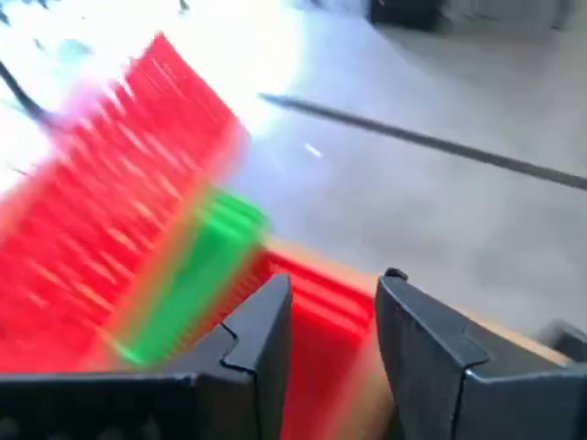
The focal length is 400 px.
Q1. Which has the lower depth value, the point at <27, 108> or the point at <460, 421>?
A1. the point at <460, 421>

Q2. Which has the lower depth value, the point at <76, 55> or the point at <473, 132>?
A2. the point at <473, 132>

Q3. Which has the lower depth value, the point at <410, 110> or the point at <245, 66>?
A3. the point at <410, 110>

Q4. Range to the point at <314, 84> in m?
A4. 2.21 m

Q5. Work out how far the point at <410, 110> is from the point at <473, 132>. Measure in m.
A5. 0.33 m

